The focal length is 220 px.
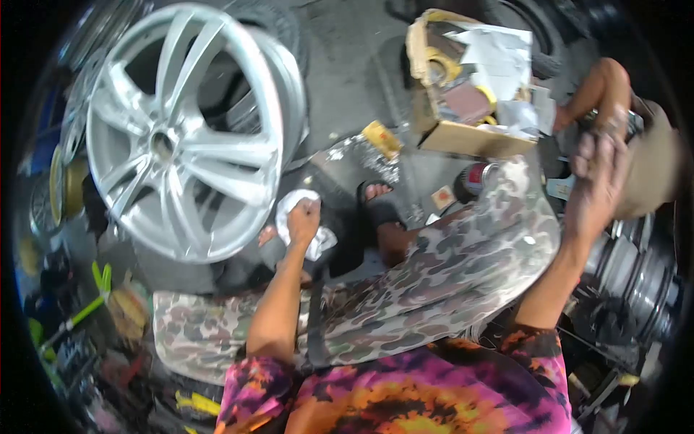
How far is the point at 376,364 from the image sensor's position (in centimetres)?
27.5

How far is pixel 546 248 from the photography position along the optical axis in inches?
7.54

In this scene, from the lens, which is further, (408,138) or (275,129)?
(408,138)

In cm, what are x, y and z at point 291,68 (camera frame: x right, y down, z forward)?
(-14.5, -36.7, 40.7)

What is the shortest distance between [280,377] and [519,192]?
1.309ft

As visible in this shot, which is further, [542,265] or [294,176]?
[294,176]

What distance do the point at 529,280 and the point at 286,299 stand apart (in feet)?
1.266

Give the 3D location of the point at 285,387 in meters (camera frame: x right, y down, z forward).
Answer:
(-0.087, 0.208, 0.220)

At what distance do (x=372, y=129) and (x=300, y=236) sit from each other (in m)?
0.363

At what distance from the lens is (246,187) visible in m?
0.335

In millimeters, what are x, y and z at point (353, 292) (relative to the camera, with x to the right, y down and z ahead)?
(1, 134, 438)

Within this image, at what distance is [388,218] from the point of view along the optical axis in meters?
0.630

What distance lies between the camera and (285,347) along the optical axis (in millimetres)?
310

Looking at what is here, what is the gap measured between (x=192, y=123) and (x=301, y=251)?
0.334 meters

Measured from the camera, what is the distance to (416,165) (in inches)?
25.96

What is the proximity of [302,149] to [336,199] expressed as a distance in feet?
0.600

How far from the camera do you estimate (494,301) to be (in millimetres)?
247

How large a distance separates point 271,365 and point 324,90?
0.685 metres

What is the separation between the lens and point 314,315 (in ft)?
1.117

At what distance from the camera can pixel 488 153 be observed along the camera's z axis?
0.588m

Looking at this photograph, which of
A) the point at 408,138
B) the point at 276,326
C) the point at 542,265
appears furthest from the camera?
the point at 408,138

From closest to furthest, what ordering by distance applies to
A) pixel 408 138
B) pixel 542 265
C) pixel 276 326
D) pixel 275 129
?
pixel 542 265
pixel 275 129
pixel 276 326
pixel 408 138
